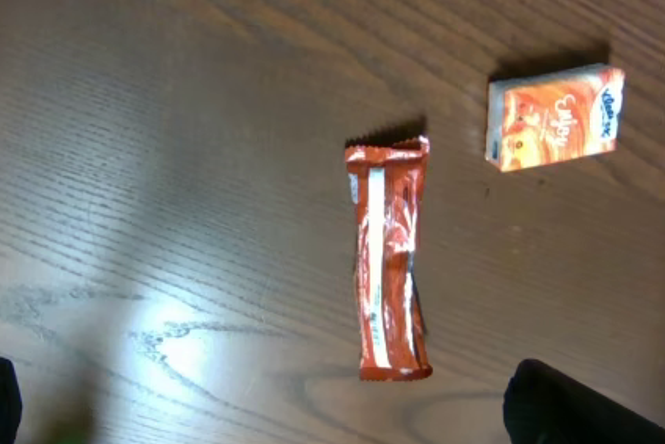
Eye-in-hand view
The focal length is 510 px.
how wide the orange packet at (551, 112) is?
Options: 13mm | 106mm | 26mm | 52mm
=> 52mm
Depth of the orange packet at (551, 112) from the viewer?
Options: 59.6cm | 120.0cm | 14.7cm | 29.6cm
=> 29.6cm
